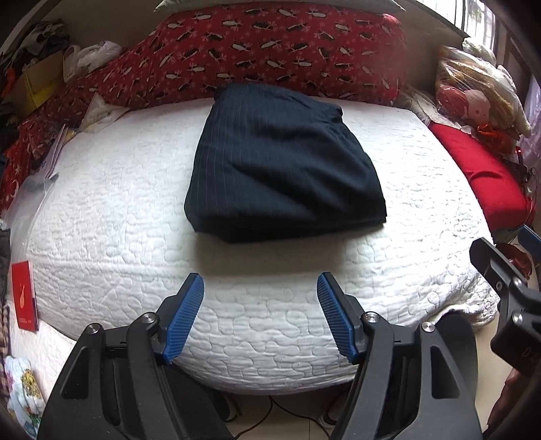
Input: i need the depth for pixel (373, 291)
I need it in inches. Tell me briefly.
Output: Depth: 7.9 inches.
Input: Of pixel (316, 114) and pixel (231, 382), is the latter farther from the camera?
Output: No
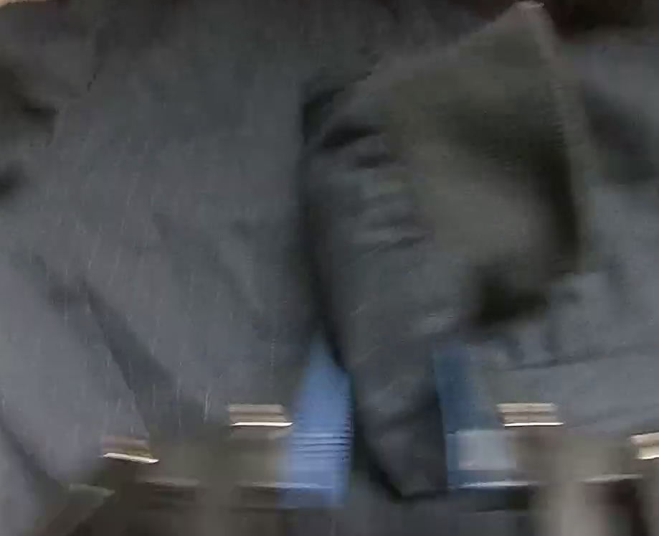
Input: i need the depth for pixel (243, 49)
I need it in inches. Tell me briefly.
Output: Depth: 5.7 inches.
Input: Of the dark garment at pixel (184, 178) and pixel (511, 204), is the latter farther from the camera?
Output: No
